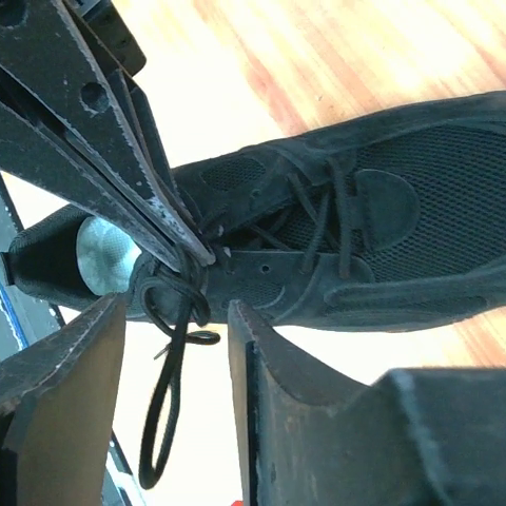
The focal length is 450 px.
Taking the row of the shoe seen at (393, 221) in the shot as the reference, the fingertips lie below it.
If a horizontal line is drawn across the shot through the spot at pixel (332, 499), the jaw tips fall above it.
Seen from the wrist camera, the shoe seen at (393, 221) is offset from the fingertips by 7.9 centimeters right.
